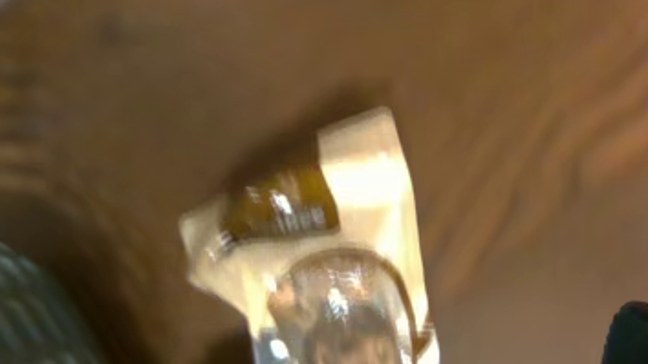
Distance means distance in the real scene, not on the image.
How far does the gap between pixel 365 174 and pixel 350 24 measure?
0.376 ft

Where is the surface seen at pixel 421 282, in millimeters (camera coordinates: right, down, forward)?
(53, 54, 335)

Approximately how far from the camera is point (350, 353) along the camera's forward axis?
12.90 inches

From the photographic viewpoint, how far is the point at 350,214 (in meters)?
0.33

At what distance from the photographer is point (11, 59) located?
405mm

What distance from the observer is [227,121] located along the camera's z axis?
0.39 m

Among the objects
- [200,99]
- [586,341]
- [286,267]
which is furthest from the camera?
[200,99]

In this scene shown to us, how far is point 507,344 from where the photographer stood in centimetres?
36.2

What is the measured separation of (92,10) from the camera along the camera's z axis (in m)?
0.40

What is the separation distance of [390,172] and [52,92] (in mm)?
245

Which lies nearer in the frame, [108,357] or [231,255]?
[231,255]

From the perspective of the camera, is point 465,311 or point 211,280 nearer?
point 211,280

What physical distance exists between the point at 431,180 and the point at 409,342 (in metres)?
0.10

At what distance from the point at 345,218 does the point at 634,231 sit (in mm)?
171

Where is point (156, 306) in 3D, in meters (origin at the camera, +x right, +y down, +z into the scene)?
(-0.108, 0.080, 0.380)

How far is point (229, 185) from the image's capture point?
0.38m

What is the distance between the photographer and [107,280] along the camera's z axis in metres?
0.38

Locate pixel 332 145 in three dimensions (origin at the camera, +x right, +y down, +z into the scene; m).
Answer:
(0.004, -0.021, 0.336)

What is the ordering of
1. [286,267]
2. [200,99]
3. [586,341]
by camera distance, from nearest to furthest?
[286,267], [586,341], [200,99]

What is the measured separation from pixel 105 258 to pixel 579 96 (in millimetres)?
317

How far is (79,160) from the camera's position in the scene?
0.39m

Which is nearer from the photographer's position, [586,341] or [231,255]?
[231,255]

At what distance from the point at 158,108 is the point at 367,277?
0.18 metres
